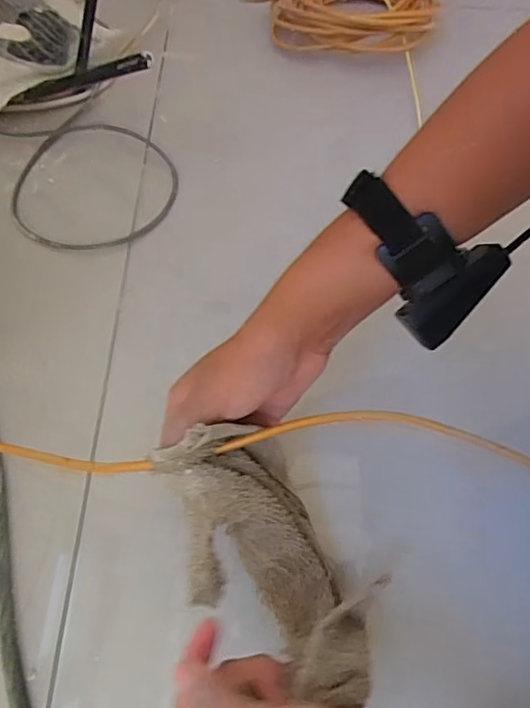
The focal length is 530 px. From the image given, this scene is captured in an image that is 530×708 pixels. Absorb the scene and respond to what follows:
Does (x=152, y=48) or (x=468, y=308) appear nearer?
(x=468, y=308)

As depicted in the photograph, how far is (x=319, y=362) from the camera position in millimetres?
316

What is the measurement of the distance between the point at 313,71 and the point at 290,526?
21.16 inches

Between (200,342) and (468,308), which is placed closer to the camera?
(468,308)

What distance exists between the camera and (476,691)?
358 mm

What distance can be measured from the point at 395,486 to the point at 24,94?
1.751ft

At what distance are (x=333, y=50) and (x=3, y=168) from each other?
39.6cm

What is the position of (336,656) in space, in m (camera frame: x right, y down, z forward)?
(0.037, 0.159, 0.279)

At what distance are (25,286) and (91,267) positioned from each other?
62mm

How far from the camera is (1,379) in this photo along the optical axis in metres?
0.46

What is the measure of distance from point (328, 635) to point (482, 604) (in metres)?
0.15

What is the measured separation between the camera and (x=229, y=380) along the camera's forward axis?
292 mm

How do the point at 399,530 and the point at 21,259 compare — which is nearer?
the point at 399,530

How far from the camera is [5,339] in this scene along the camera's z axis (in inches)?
18.57

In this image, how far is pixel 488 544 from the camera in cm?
39.4

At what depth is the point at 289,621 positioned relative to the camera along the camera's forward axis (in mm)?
338

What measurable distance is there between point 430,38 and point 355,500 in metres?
0.55

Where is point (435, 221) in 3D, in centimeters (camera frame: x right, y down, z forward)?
(8.9, -6.9, 27.4)

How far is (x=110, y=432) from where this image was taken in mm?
443

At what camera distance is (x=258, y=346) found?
0.965 feet

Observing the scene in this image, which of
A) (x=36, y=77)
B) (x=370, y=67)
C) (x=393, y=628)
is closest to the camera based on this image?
(x=393, y=628)

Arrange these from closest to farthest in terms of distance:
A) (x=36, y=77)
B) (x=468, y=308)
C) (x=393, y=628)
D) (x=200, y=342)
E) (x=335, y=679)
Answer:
(x=335, y=679) → (x=468, y=308) → (x=393, y=628) → (x=200, y=342) → (x=36, y=77)

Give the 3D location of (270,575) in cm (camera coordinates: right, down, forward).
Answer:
(0.3, 14.8, 35.4)
